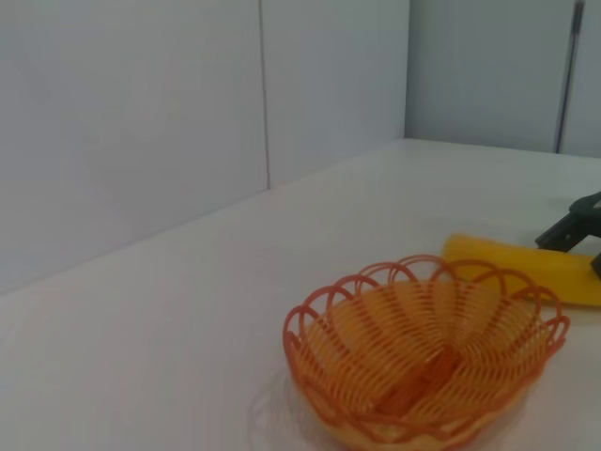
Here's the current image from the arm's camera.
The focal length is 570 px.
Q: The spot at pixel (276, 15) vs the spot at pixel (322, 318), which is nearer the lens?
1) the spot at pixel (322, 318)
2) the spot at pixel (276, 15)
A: 1
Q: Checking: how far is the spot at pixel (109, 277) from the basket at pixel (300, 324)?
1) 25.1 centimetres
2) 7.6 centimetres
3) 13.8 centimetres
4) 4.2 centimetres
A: 1
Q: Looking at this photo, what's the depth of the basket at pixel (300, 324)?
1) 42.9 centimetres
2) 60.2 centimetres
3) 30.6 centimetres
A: 3
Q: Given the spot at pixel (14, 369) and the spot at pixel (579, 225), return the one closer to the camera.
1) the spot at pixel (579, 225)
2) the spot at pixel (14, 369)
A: 2
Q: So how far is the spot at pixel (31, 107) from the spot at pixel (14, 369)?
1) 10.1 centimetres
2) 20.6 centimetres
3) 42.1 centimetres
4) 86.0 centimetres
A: 2
